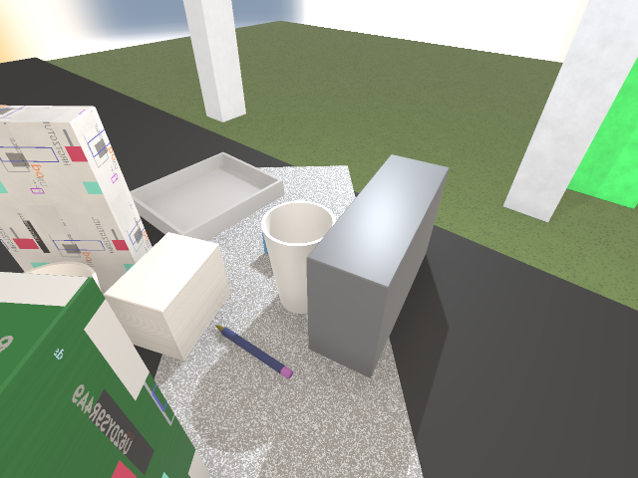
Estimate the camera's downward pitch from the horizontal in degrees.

40°

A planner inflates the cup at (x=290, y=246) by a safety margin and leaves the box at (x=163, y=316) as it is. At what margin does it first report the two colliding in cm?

4.8cm

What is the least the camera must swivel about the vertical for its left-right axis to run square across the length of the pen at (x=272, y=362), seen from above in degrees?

56°

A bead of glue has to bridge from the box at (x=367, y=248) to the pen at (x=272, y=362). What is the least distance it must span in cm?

2.8cm

